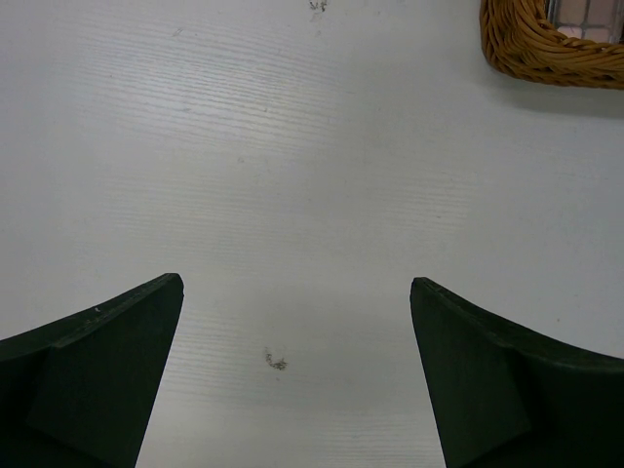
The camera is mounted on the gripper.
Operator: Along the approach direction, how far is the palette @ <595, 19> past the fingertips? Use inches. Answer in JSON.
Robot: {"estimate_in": 8.2}
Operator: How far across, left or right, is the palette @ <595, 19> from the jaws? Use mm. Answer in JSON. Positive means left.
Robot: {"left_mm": -207}
